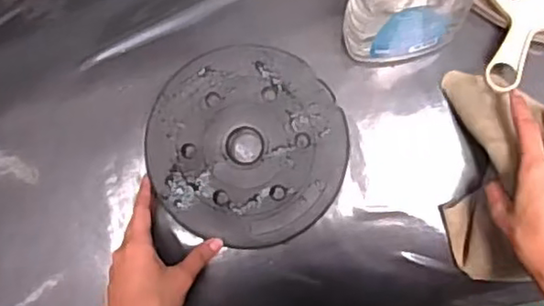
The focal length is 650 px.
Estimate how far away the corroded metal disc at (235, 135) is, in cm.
55.8
